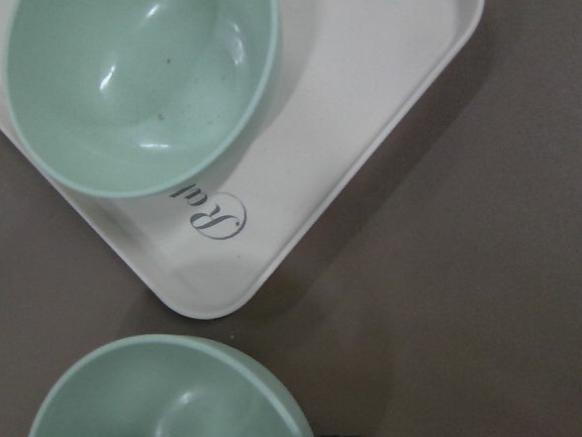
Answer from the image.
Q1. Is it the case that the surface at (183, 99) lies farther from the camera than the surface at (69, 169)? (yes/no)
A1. yes

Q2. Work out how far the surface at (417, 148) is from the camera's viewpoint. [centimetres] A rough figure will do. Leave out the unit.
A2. 22

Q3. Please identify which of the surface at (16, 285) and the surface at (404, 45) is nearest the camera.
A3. surface at (404, 45)

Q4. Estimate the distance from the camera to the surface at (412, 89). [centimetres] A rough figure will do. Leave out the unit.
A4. 22

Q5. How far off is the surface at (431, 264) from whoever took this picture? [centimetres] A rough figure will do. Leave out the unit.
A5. 21

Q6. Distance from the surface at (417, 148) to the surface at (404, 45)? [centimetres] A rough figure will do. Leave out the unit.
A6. 5

